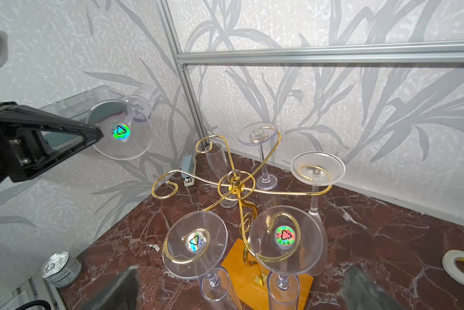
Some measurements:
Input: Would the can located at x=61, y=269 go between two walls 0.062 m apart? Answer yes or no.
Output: No.
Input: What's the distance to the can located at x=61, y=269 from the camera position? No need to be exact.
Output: Approx. 0.57 m.
